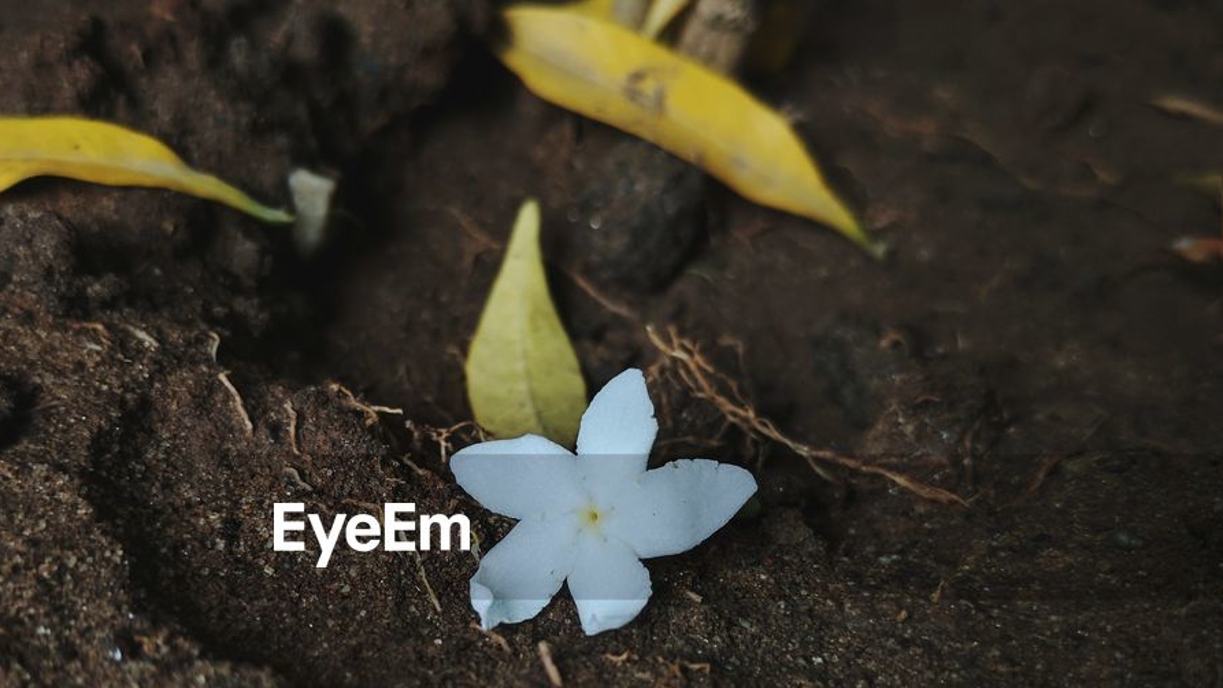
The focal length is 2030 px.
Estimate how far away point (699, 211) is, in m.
0.33
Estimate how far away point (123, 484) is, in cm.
26.2
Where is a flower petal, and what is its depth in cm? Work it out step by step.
Position in the image: (678, 506)
Endpoints: (610, 532), (756, 477)
Apparent size = sqrt((756 - 610)^2 + (532 - 477)^2) = 156 px
Physical size ≈ 1.9 cm
Distance = focal length * physical size / apparent size = 2030 * 1.9 / 156 = 24.7 cm
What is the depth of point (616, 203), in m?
0.33
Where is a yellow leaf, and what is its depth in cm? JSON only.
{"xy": [14, 163], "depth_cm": 29.1}
